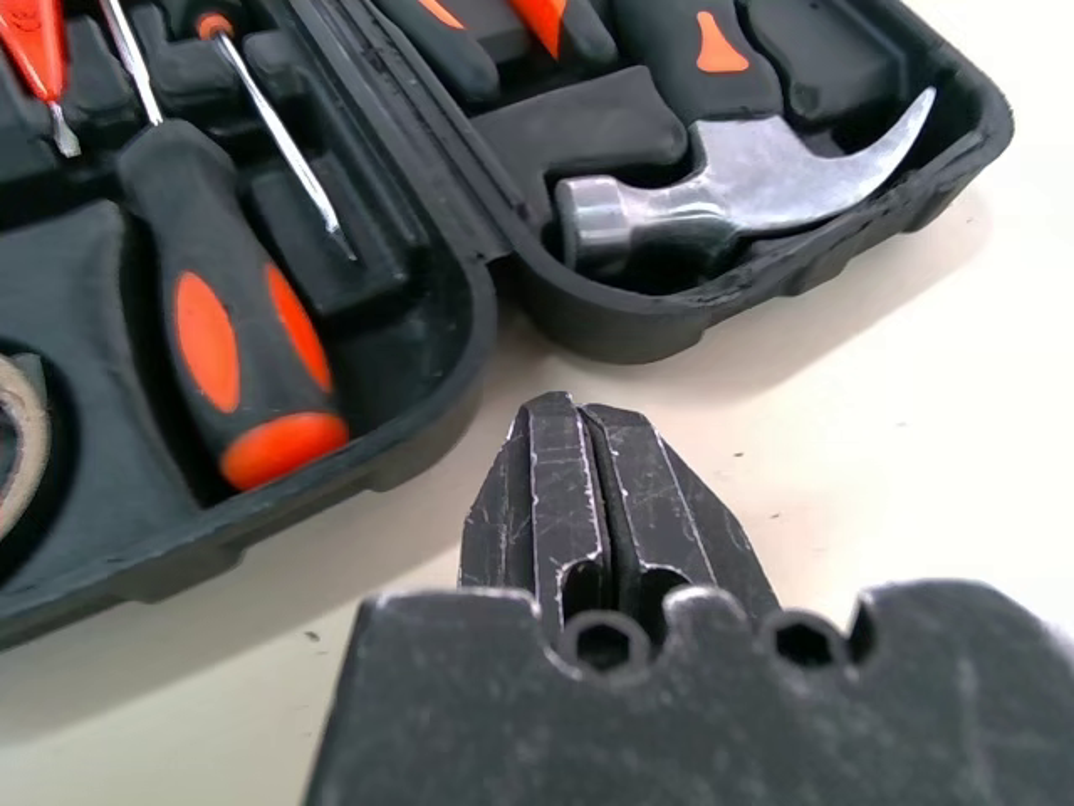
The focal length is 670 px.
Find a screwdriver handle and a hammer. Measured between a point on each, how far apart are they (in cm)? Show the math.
Screwdriver handle: pixel (235, 361), depth: about 11.8 cm
Hammer: pixel (739, 177), depth: about 15.3 cm
Difference in the image plane: about 11.0 cm
Depth difference = 15.3 - 11.8 = 3.5 cm
Straight-line distance = sqrt(difference in the image plane^2 + depth difference^2) = sqrt(11.0^2 + 3.5^2) = 11.5 cm
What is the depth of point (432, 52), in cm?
16.5
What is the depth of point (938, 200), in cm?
15.8
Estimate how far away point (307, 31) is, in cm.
16.5
